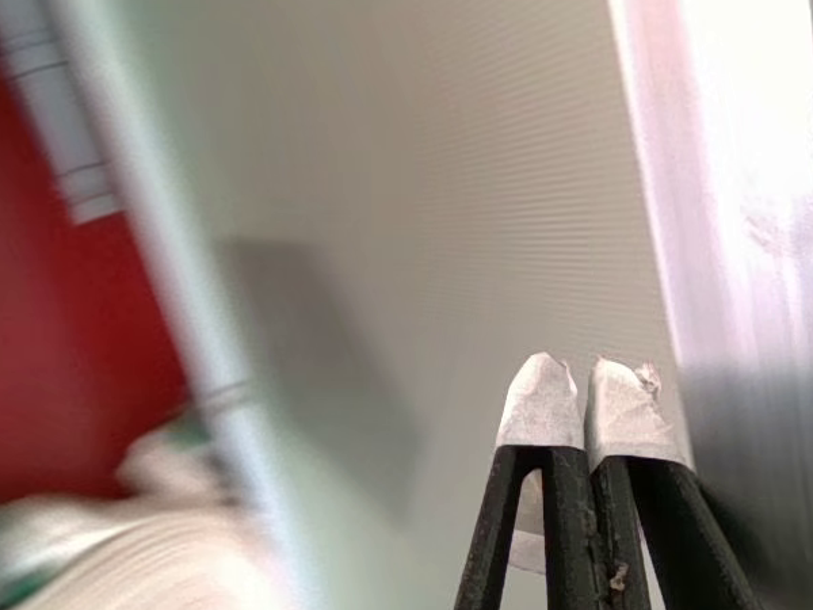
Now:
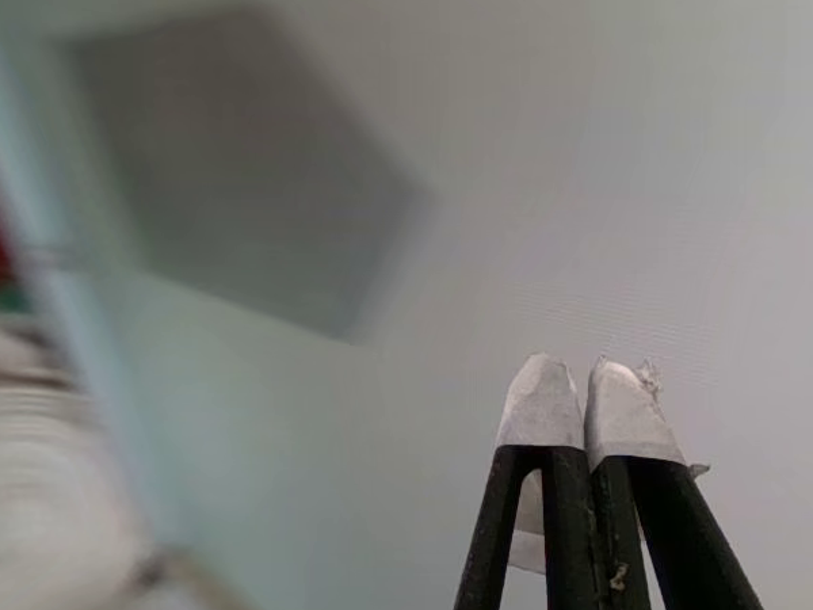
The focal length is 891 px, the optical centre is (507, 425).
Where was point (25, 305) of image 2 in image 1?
[207, 436]
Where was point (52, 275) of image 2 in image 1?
[232, 411]
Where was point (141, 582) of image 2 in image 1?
out of view
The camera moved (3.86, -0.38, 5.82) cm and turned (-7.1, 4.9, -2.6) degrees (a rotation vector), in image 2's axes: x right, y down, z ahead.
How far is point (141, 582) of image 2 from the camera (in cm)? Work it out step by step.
Match in image 1: out of view, so can't triangulate
Depth ≈ 68.2 cm
